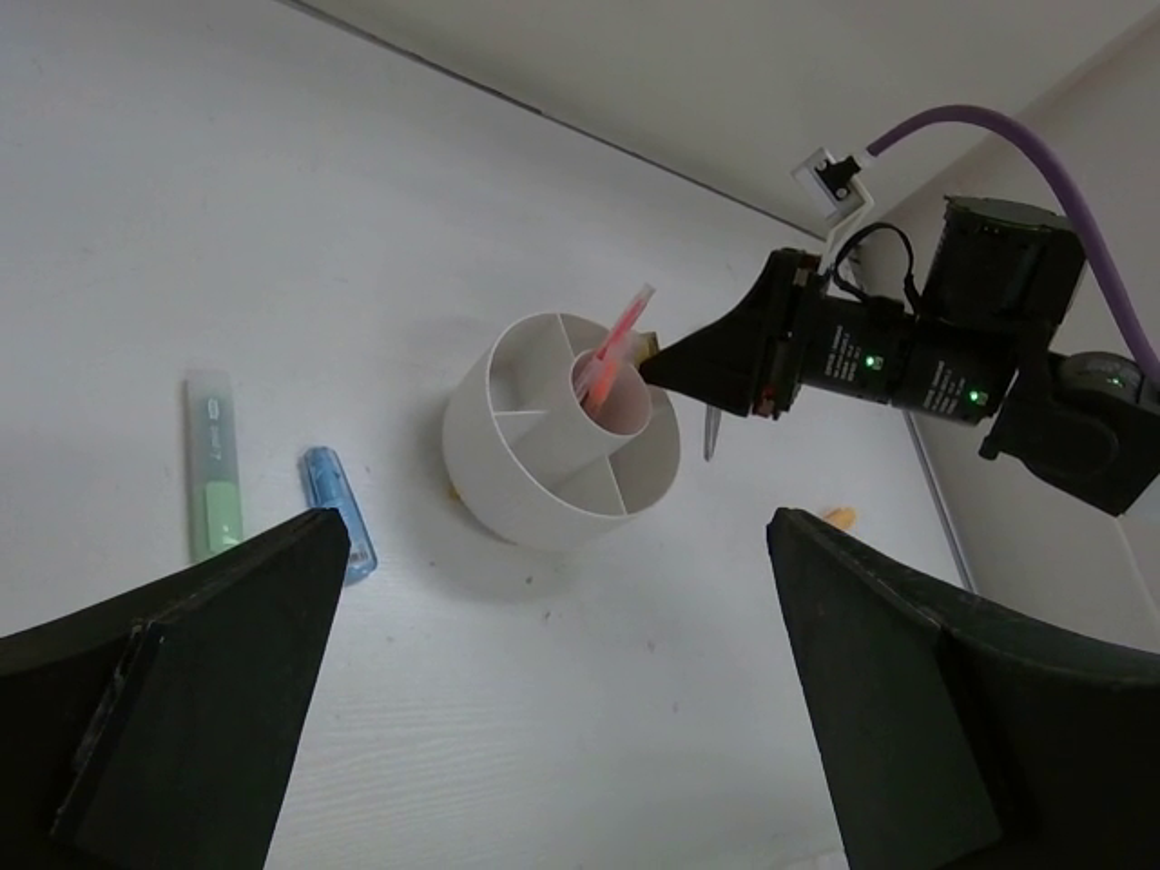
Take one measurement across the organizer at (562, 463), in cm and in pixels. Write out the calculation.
Actual size ≈ 14.2 cm
Opposite edges: (470, 514), (635, 367)
Size in the image = √((635 − 470)² + (514 − 367)²) = 221 px
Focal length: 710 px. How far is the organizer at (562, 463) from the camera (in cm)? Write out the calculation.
Distance = focal length × actual size ÷ size in the image = 710 × 14.2 ÷ 221 = 45.6 cm
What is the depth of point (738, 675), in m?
0.55
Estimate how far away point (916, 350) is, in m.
0.39
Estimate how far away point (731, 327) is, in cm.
42.5
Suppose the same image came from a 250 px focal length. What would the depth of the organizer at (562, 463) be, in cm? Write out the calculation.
Distance = focal length × actual size ÷ size in the image = 250 × 14.2 ÷ 221 = 16.1 cm
